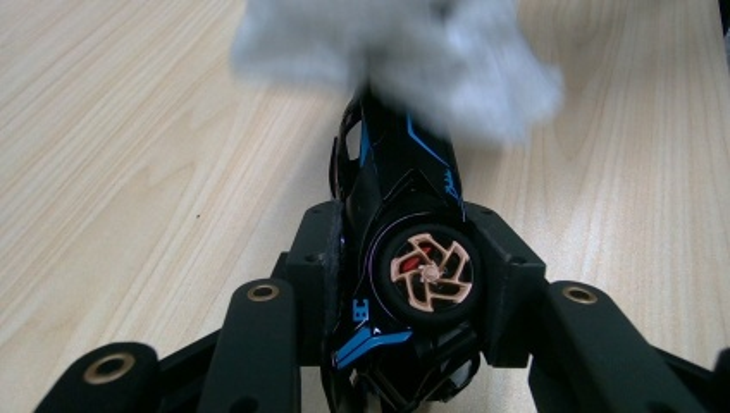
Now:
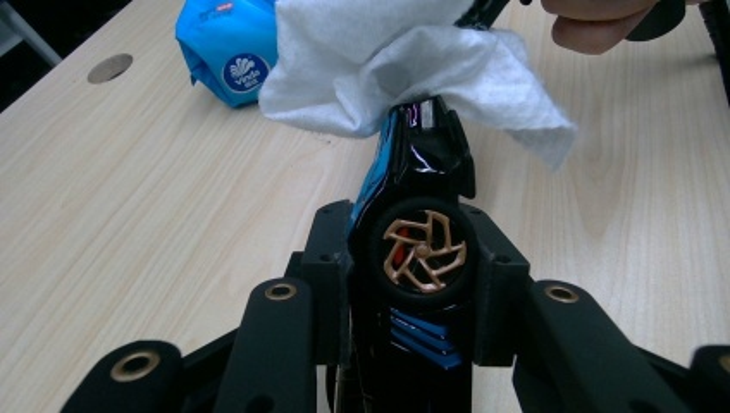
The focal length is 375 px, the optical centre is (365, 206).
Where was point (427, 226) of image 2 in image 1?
moved
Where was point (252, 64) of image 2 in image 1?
out of view
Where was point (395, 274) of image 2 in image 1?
moved
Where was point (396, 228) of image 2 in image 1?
moved
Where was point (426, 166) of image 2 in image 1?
moved
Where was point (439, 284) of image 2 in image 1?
moved
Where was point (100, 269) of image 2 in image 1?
[45, 104]
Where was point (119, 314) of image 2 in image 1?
[65, 144]
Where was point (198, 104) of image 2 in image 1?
out of view
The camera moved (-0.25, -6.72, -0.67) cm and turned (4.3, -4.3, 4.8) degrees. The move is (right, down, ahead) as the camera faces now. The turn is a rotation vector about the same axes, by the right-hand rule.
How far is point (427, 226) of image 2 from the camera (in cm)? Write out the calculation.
Match in image 1: it moved, so can't triangulate
Depth ≈ 8.2 cm
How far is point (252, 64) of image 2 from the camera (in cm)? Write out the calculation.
Match in image 1: out of view, so can't triangulate
Depth ≈ 26.5 cm
